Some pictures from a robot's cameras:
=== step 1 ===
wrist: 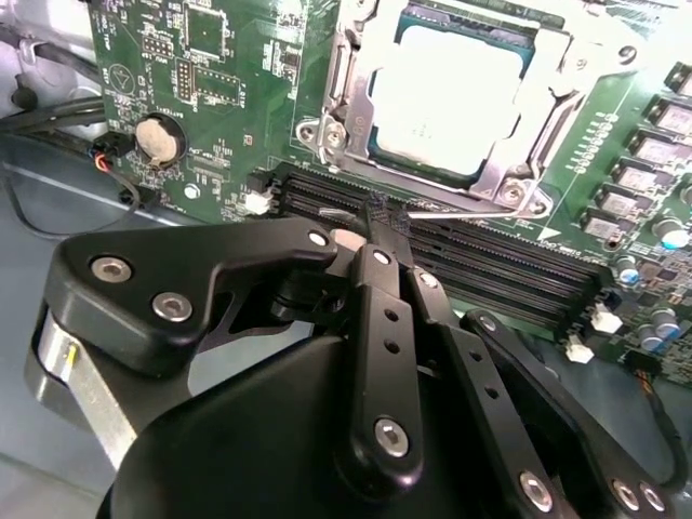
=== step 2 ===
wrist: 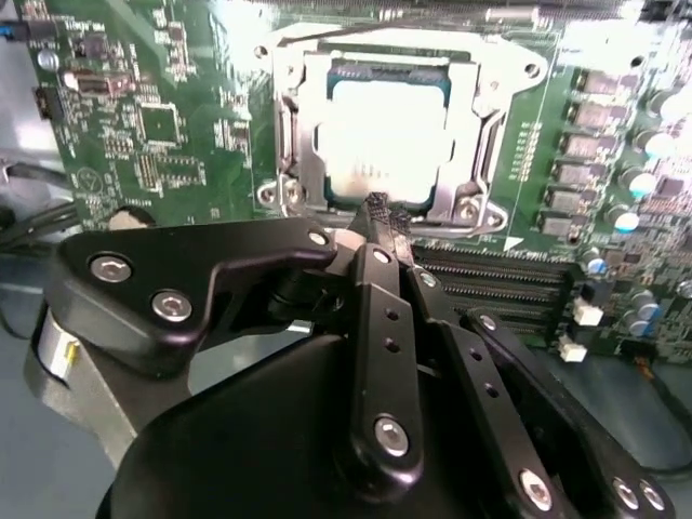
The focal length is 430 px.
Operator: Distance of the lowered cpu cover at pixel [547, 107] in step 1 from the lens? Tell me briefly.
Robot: Its depth is about 13.7 centimetres.
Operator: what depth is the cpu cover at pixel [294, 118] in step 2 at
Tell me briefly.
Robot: Close to 15.8 centimetres.
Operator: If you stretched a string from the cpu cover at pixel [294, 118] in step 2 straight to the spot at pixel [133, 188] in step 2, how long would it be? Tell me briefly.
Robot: About 8.6 centimetres, straight-line.
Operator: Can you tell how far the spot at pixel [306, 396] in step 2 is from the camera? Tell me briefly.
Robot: It's about 7.2 centimetres away.
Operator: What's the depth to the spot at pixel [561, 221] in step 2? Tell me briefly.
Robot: That's 16.0 centimetres.
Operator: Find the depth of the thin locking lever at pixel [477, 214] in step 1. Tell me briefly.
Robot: Approximately 16.9 centimetres.
